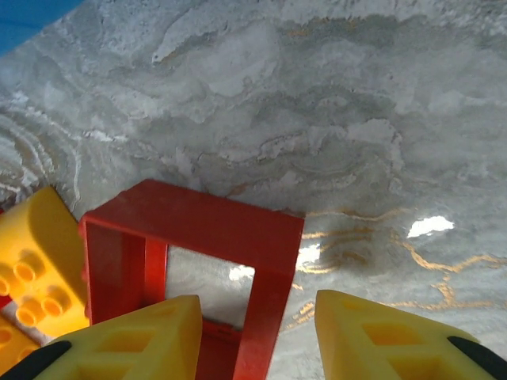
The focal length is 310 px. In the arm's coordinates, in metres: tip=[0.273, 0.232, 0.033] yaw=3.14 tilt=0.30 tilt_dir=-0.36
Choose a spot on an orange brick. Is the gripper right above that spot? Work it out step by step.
Orange brick: pixel (35, 261)
Going straight down, the gripper lands at: (258, 307)
Error right in the image ≈ -0.082 m
Error up in the image ≈ 0.005 m
Image right, in the arm's axes = (cos(yaw), sin(yaw)) = (cos(3.14), sin(3.14)) = (-1.000, 0.002)
Image up, in the arm's axes = (-sin(yaw), cos(yaw)) = (-0.002, -1.000)
Move = error right × image right + error up × image up = -0.082 × (-1.000, 0.002) + 0.005 × (-0.002, -1.000) = (0.082, -0.005) m
Goal = tip + move = (0.273, 0.232) + (0.082, -0.005) = (0.355, 0.227) m
Length of the move = √(0.082² + (-0.005)²) = 0.082 m
Lined up (within 0.02 m)? 0.082 ≥ 0.02, so no
